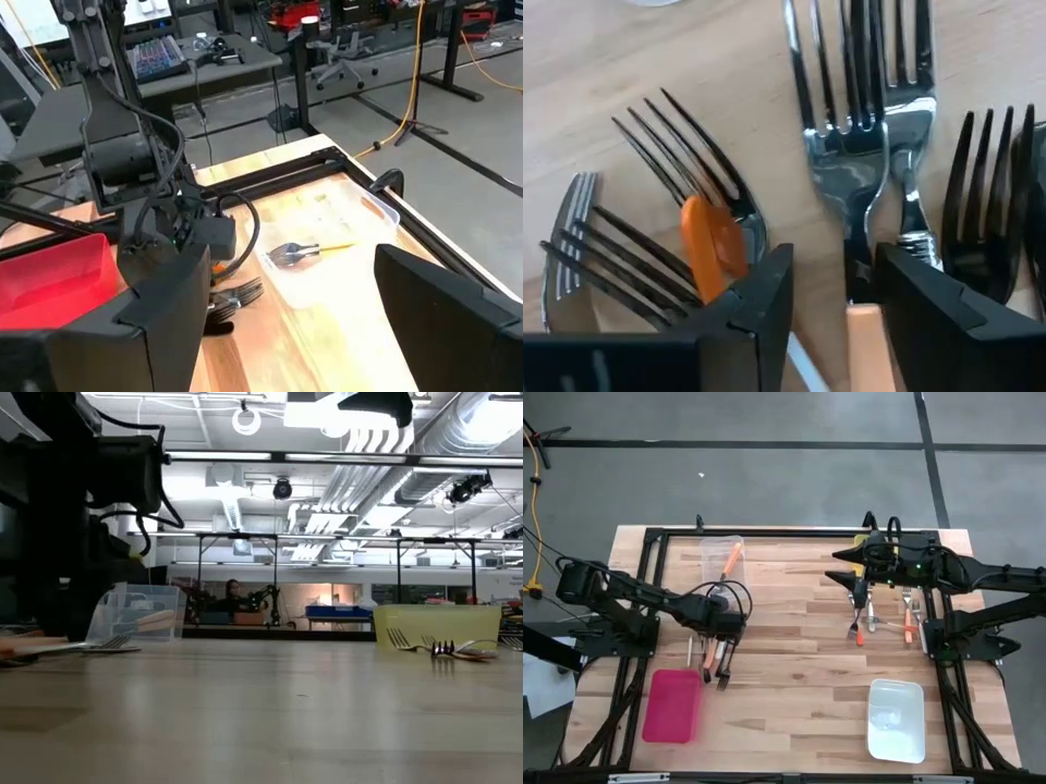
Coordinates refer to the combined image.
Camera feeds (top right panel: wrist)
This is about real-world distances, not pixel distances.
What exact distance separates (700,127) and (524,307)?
8.8 centimetres

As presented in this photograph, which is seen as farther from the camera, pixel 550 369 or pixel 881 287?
pixel 881 287

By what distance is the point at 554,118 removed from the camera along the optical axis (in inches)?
4.43

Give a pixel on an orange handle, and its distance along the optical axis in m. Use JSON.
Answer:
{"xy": [710, 250], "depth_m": 0.087}

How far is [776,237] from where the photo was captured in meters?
0.110

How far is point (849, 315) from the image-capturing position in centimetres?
10.4

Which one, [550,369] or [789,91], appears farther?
[789,91]

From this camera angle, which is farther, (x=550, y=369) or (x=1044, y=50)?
(x=1044, y=50)

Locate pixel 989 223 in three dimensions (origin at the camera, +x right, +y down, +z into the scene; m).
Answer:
(0.059, 0.008, 0.097)

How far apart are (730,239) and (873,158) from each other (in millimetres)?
46

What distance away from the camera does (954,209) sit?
9.9 cm

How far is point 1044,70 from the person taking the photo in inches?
3.71

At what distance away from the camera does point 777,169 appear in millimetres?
107

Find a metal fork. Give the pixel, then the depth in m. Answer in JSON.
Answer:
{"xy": [833, 123], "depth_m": 0.102}

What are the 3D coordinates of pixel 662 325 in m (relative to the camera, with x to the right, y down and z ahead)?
(-0.035, 0.037, 0.102)

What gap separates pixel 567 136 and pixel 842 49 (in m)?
0.088

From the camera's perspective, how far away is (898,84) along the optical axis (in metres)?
0.098

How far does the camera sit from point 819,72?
101 mm

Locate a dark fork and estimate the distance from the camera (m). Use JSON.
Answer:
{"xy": [993, 207], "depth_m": 0.097}

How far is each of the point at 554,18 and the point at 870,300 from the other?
125 millimetres
